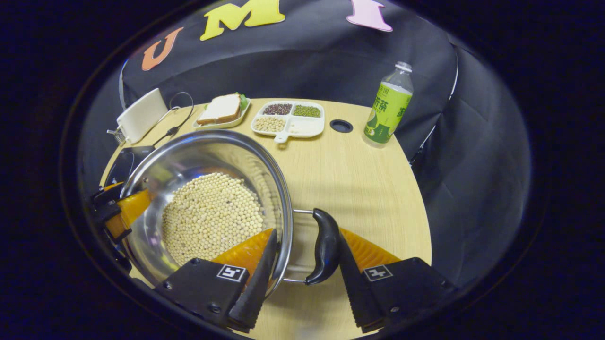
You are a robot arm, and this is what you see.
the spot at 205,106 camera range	340 millimeters
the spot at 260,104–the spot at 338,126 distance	244 millimeters
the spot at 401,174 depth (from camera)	251 millimeters
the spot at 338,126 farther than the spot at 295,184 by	103 millimeters
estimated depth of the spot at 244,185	209 millimeters
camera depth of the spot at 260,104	399 millimeters
